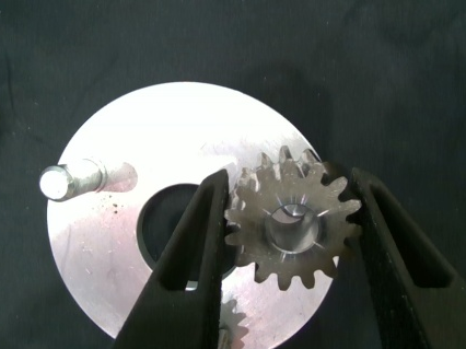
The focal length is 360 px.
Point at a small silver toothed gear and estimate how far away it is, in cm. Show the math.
Position in the image: (288, 212)
Endpoints: (256, 279), (322, 165)
Span in pixels = √((322 - 256)² + (279 - 165)²) = 132 px
Physical span ≈ 3.9 cm
Depth = focal length · physical span / span in pixels = 360 · 3.9 / 132 = 10.6 cm
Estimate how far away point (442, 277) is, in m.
0.08
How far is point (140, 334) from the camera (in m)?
0.07
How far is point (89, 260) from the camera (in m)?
0.17
